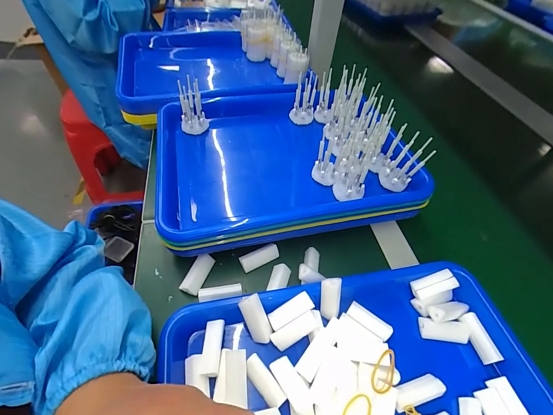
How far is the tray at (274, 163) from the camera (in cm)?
38.6
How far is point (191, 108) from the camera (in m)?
0.40
